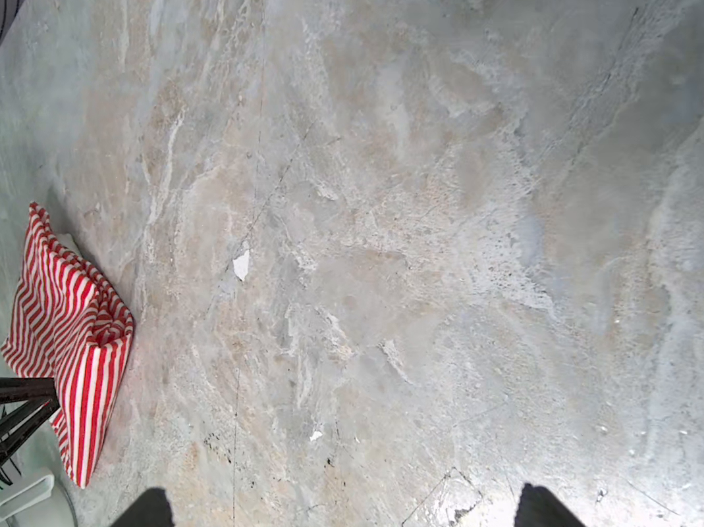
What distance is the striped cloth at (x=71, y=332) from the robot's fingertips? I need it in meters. Roughly 0.392 m
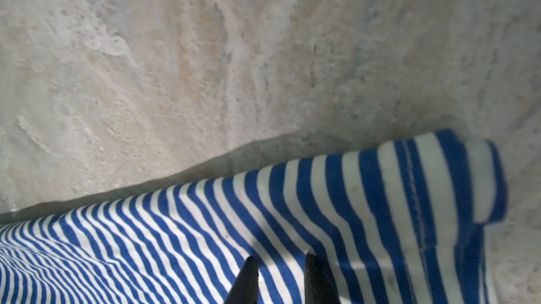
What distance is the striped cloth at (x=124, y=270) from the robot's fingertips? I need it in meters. Roughly 0.096 m
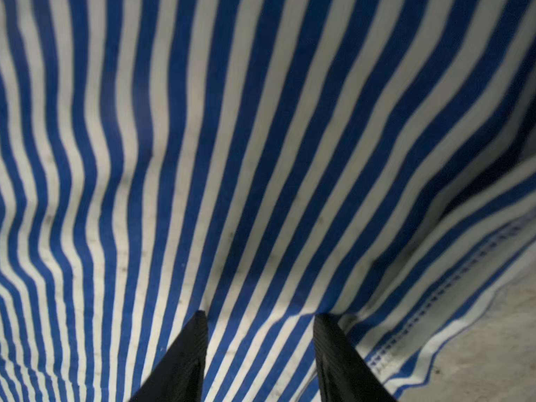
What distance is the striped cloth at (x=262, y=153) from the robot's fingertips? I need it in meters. Roughly 0.063 m
